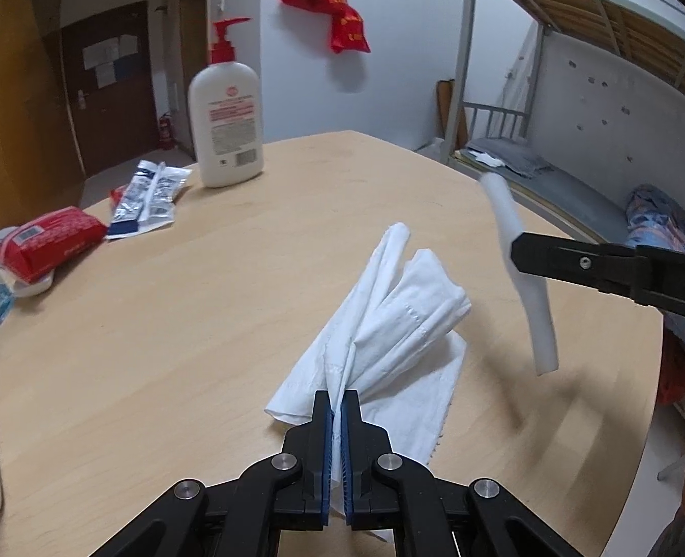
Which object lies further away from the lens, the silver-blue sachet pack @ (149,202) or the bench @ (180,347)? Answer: The silver-blue sachet pack
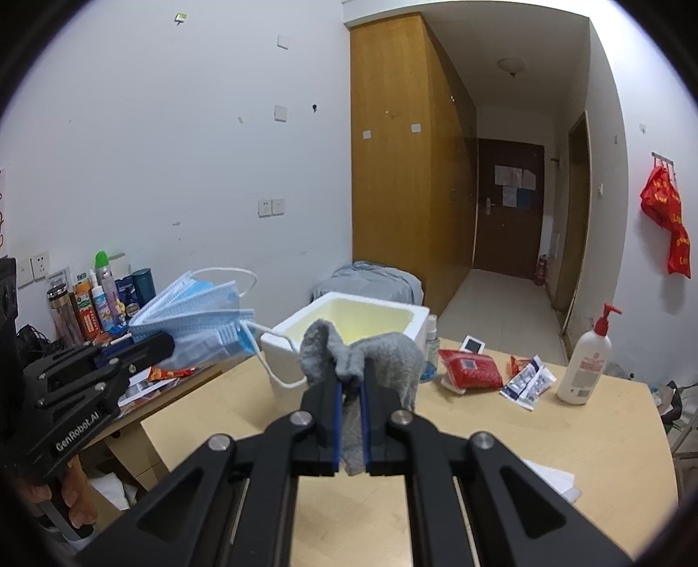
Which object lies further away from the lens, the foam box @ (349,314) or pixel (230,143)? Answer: Pixel (230,143)
